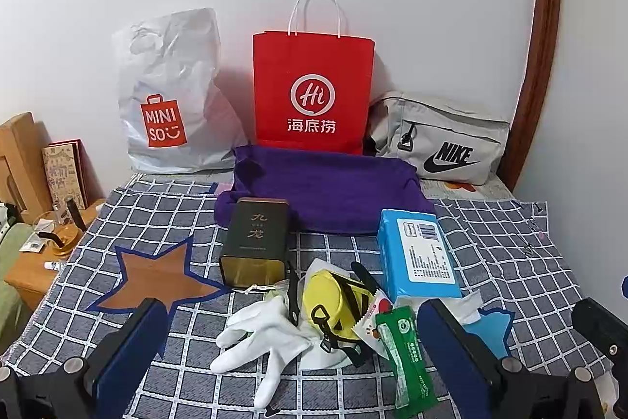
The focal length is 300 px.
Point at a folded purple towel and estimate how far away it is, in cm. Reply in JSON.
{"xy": [326, 189], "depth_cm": 56.1}
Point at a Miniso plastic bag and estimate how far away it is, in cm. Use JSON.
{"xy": [169, 97], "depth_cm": 45.8}
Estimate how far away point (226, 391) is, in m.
0.268
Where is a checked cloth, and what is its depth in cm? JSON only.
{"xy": [182, 384], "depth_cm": 26.8}
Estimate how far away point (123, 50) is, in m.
0.417
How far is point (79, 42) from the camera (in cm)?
53.3
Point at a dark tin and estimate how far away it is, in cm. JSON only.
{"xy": [257, 241], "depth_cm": 36.2}
